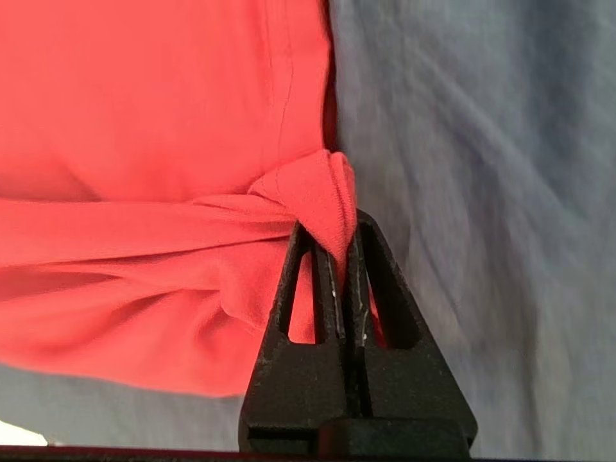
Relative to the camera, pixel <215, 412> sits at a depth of 18.8 centimeters.
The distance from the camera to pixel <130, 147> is 15.5 centimeters.
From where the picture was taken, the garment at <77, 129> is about 15.6 centimeters away.
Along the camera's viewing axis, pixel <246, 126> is 14.3 centimeters out.
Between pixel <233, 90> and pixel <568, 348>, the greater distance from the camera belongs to pixel <233, 90>.
